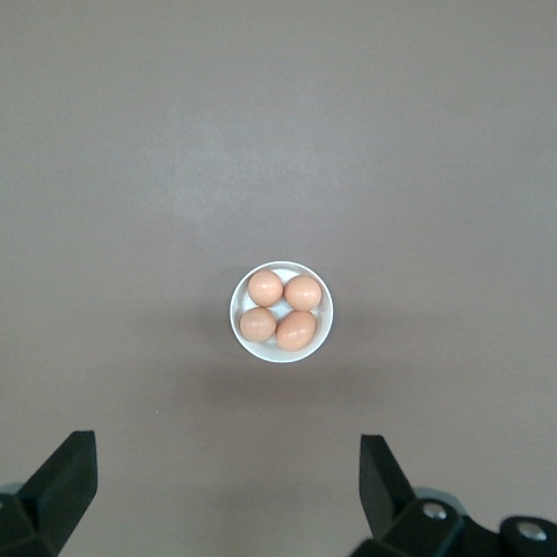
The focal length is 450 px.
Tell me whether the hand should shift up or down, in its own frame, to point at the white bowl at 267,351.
down
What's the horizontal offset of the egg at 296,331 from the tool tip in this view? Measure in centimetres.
right: 5.4 centimeters
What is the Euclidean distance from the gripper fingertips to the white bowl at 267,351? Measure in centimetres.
~37.2 centimeters
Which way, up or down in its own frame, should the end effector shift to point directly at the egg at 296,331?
down
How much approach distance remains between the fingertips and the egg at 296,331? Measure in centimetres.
~35.3 centimeters
